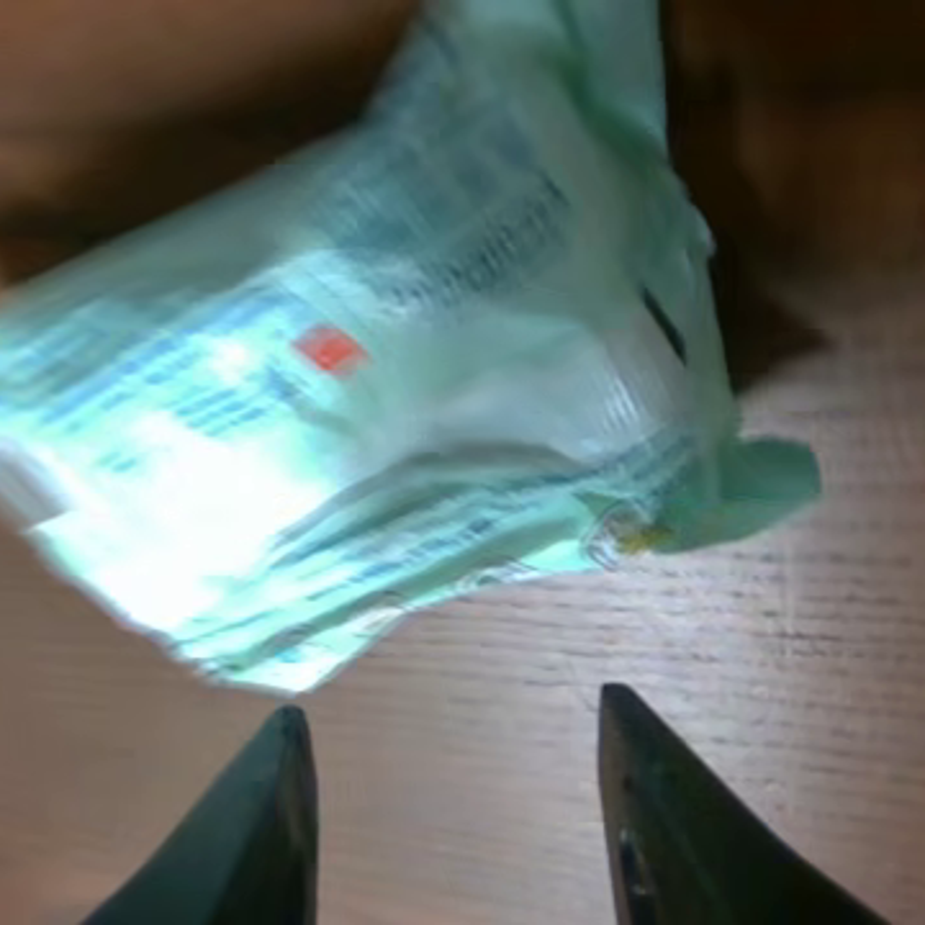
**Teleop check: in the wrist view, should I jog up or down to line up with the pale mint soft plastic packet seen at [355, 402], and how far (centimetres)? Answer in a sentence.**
To bring the jaws onto the pale mint soft plastic packet seen at [355, 402] vertically in the wrist view, the gripper should travel 4 cm up.

